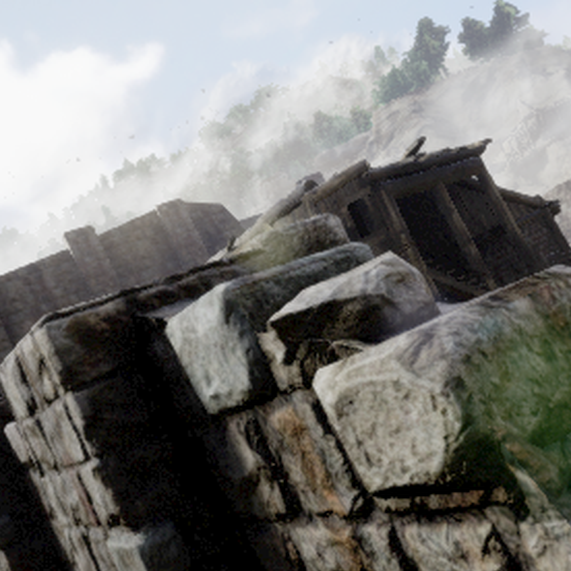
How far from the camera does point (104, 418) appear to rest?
3058mm

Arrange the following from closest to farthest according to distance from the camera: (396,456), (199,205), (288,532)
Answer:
(396,456)
(288,532)
(199,205)

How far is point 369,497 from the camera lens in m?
2.18

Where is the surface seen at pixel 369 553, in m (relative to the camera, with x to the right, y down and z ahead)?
(0.29, 0.93, 2.28)

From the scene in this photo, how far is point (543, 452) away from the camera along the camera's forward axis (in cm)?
173

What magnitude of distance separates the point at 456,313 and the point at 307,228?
2.55m

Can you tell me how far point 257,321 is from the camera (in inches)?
96.1

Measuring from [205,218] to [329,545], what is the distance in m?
30.6

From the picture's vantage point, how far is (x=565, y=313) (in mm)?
1975

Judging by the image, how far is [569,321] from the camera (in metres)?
1.97

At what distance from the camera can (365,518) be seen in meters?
2.24

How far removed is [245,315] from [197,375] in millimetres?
511

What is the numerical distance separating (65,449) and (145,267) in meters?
28.2

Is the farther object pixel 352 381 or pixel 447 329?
pixel 352 381

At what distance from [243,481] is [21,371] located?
4.72 ft

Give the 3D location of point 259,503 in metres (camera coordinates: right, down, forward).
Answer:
(-0.10, 0.92, 2.82)

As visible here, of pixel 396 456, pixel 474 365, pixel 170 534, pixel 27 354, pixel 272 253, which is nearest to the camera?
pixel 474 365

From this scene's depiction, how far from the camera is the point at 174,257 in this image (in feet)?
104

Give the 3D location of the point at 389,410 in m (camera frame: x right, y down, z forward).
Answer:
(0.30, 0.36, 1.89)

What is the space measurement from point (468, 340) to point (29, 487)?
19.4ft

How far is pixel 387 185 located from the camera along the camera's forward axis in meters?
18.3

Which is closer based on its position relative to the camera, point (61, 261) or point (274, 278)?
point (274, 278)

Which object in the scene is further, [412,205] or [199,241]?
[199,241]
